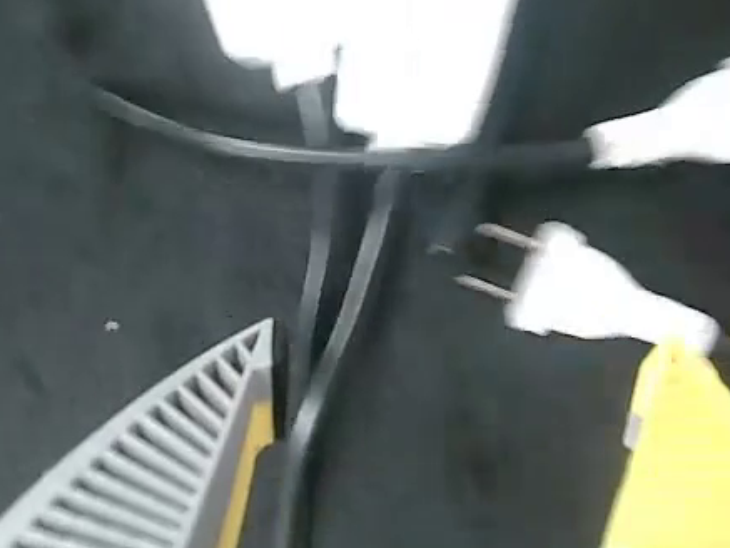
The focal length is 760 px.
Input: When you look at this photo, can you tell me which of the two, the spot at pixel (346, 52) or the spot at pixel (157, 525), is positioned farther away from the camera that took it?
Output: The spot at pixel (346, 52) is deeper.
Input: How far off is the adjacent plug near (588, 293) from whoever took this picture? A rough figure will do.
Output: 171 millimetres or so.
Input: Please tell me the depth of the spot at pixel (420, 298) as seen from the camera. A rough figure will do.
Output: It's 184 millimetres away.
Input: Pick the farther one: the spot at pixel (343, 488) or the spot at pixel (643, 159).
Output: The spot at pixel (343, 488) lies farther out.
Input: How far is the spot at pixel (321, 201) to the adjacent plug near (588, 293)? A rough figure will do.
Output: Estimated: 64 millimetres.
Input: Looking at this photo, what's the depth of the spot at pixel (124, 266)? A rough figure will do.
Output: Estimated at 191 millimetres.
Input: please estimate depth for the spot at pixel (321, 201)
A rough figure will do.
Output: 182 millimetres or so.
